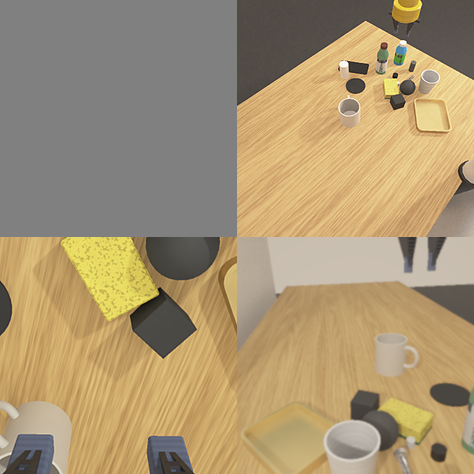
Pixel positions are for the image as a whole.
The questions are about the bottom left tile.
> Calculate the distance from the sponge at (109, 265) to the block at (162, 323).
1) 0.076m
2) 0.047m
1)
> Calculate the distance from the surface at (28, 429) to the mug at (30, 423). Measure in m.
0.010m
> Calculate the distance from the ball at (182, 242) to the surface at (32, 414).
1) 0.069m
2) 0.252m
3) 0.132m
2)
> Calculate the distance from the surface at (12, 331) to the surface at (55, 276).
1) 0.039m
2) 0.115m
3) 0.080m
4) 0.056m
3)
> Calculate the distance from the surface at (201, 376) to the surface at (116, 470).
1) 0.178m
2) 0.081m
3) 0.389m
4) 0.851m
1)
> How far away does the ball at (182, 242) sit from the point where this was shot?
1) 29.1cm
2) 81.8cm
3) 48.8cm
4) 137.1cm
1)
